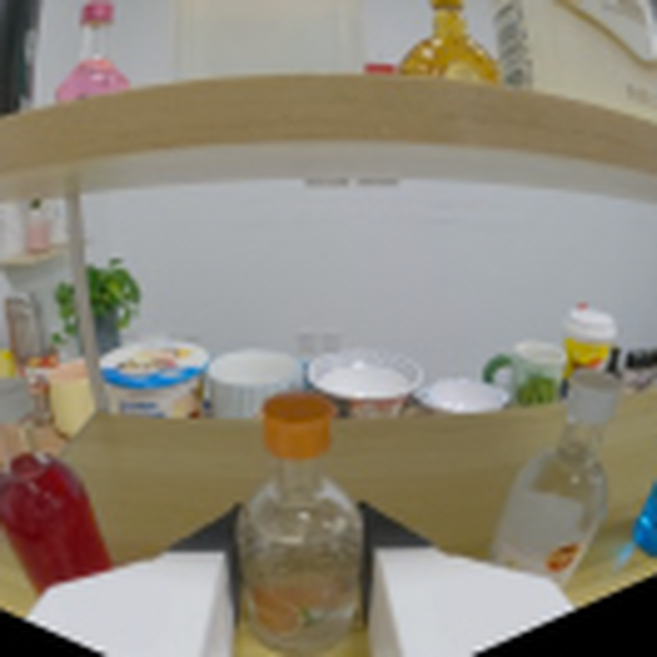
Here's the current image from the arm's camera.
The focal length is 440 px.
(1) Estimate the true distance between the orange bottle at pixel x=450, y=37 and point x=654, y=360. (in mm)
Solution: Straight line: 689 millimeters.
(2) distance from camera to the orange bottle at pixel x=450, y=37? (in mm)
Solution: Its depth is about 171 millimeters.
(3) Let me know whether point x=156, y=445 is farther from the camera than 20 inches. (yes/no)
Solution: No.
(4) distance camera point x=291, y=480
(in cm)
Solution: I'd say 10.6 centimeters.
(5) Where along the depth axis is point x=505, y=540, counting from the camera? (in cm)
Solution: Roughly 13.3 centimeters.
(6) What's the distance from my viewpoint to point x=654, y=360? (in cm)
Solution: 59.1 centimeters or so.
